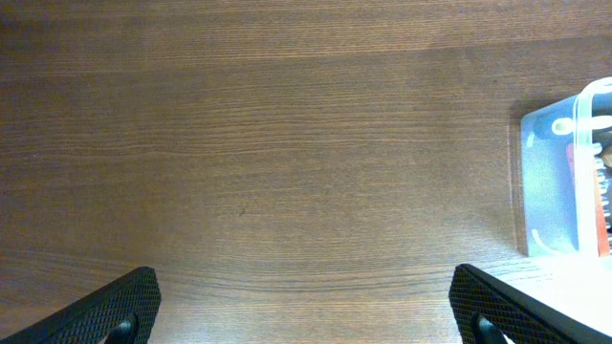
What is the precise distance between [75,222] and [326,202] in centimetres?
30.2

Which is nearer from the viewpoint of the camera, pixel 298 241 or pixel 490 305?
pixel 490 305

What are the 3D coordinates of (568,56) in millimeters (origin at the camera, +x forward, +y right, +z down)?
(336, 286, -127)

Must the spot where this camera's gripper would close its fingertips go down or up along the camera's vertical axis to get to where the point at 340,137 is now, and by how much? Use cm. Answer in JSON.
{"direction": "up", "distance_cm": 7.4}

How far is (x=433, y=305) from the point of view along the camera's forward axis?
0.34 meters

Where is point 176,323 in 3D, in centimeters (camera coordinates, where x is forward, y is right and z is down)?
(36.2, -15.4, 17.7)

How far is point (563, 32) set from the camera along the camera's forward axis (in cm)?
33.6

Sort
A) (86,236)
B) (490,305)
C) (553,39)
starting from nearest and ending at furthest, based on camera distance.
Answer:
1. (490,305)
2. (553,39)
3. (86,236)

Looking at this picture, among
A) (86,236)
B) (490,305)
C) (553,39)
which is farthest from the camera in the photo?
(86,236)

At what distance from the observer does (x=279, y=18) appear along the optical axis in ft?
1.16

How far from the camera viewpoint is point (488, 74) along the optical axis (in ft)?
1.12

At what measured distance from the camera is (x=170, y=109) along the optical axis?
1.189 feet

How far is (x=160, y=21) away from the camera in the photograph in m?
0.36

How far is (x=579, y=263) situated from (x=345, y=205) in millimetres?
263

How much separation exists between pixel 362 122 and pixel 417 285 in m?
0.19

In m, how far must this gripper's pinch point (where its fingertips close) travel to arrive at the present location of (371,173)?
0.27

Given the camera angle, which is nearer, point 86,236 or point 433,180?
point 433,180

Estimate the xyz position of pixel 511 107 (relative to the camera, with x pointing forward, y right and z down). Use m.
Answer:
(0.339, 0.225, -0.072)

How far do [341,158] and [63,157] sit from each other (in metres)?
0.33

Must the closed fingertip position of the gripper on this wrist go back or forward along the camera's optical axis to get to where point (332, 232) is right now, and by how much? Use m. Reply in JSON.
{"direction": "forward", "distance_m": 0.256}

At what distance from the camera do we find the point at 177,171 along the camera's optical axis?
36.2 centimetres

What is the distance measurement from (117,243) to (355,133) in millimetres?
308

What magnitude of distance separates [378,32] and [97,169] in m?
0.36

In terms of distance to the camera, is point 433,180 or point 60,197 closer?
point 433,180

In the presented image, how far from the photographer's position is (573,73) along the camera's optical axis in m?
0.34

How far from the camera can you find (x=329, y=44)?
0.35m

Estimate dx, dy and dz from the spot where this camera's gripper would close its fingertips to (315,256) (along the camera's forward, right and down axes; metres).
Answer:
(0.257, 0.010, 0.061)
